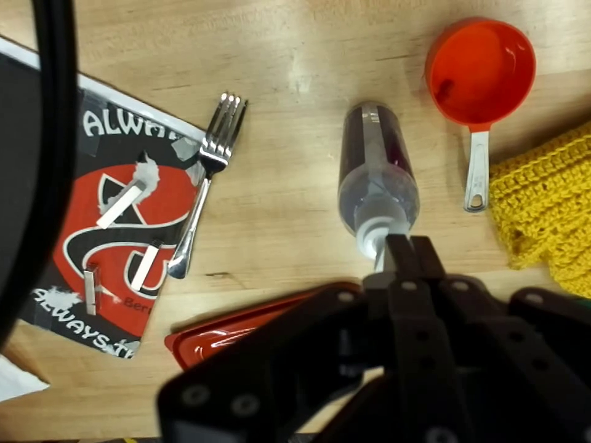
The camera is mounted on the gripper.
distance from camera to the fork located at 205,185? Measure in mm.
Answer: Approx. 417 millimetres.
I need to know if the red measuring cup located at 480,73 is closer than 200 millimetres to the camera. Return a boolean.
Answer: False
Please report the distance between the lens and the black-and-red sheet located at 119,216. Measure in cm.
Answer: Approx. 45 centimetres.
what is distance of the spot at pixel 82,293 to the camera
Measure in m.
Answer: Approx. 0.50 metres.
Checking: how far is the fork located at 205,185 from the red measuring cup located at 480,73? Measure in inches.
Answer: Approx. 10 inches.
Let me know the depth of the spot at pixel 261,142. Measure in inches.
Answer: Approx. 16 inches.
